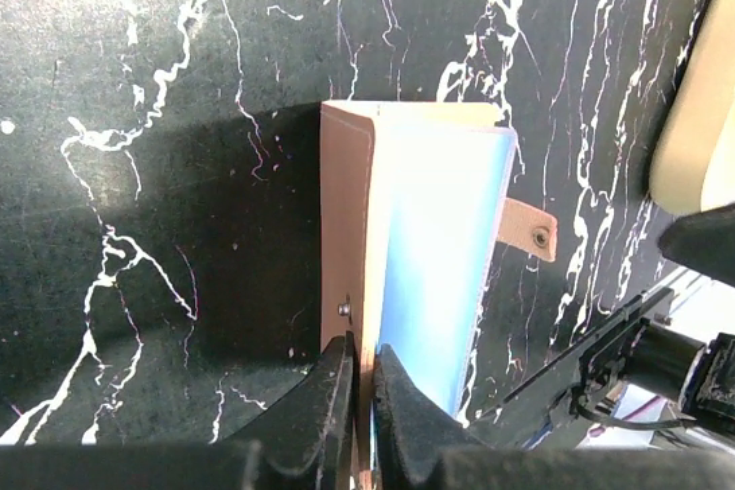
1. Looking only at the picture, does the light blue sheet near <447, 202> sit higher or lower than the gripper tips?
higher
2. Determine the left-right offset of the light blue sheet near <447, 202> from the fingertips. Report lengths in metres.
right by 0.023
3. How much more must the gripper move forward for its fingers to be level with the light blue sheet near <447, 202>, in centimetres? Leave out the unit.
3.2
